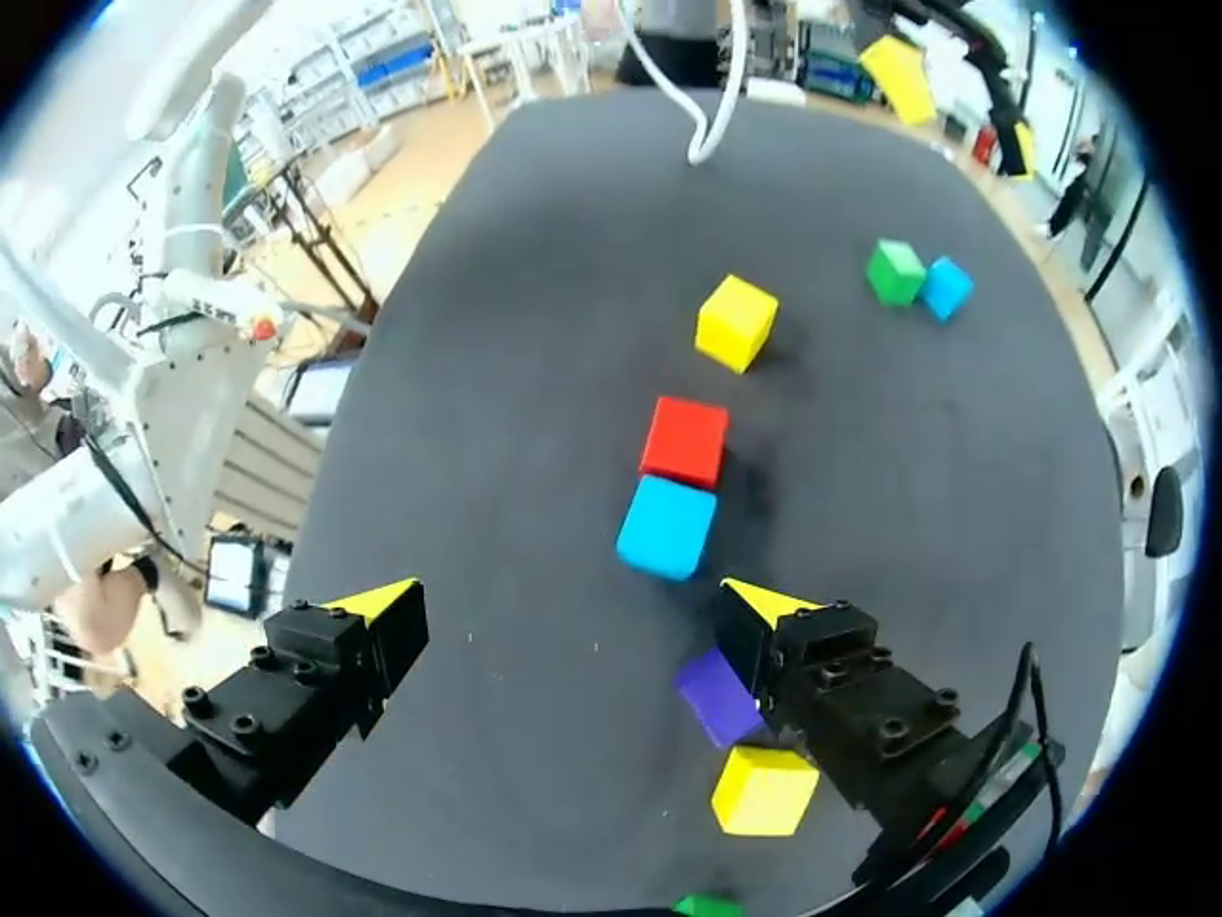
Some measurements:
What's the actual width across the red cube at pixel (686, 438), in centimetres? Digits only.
3.0

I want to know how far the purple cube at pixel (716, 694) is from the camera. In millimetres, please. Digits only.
112

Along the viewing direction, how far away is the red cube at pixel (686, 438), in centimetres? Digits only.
15.4

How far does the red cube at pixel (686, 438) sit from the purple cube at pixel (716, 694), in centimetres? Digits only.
9.7

